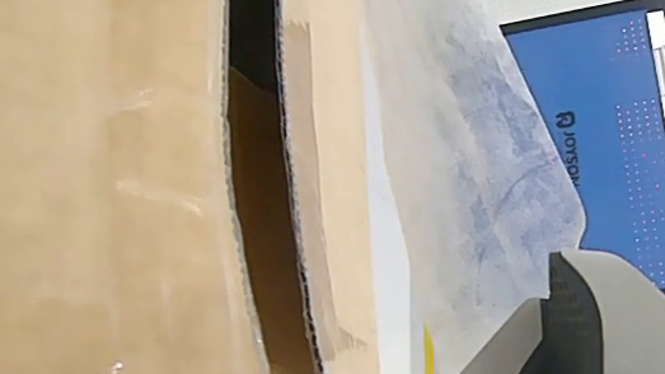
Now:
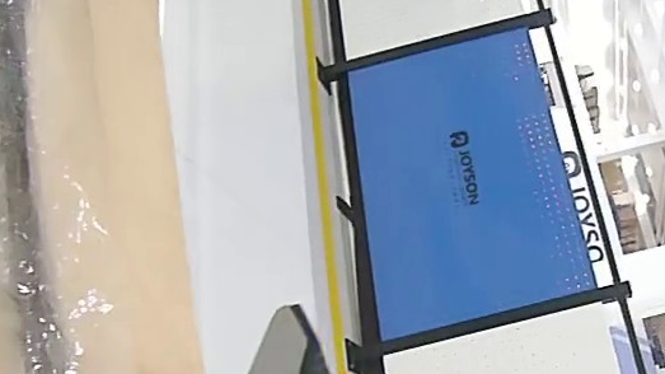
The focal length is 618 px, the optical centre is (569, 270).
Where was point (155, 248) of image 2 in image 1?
[353, 189]
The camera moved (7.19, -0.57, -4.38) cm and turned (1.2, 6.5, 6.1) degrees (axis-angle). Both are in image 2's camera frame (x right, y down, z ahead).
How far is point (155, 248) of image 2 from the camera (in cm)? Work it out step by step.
In image 1: (353, 189)
Lens distortion: small
Corrected for the turn = (353, 189) rotated by (-1.2, -6.5, -6.1) degrees = (264, 227)
Disparity in x = 264 - 155 = 109 px
Pixels from centre = 264 - 569 = -305 px
Depth = (focal length * move right - pixels from centre * move ahead) / disparity = (618 * 7.19 - (-305) * (-4.38)) / 109 = (4443.42 - 1335.9) / 109 = 3107.52 / 109 = 28.5 cm
